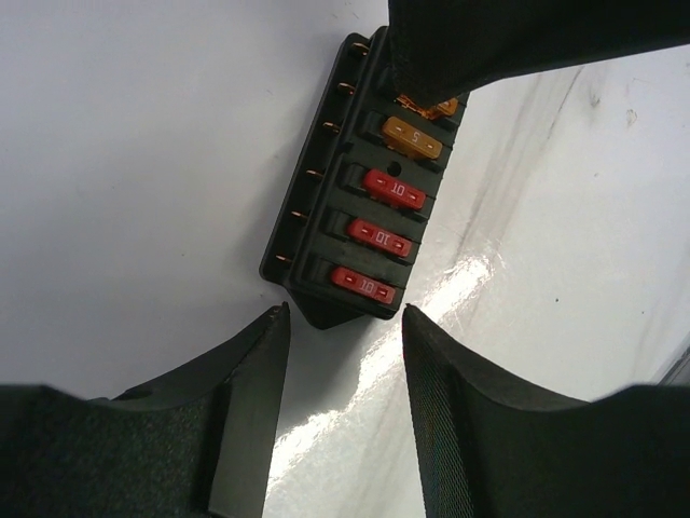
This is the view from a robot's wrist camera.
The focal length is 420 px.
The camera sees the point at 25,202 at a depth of 0.131 m.
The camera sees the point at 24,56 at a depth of 0.129 m.
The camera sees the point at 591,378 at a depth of 0.200 m.
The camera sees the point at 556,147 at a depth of 0.190 m.
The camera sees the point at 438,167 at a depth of 0.140 m.
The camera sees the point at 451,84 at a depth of 0.110 m.
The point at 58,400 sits 0.039 m from the camera.
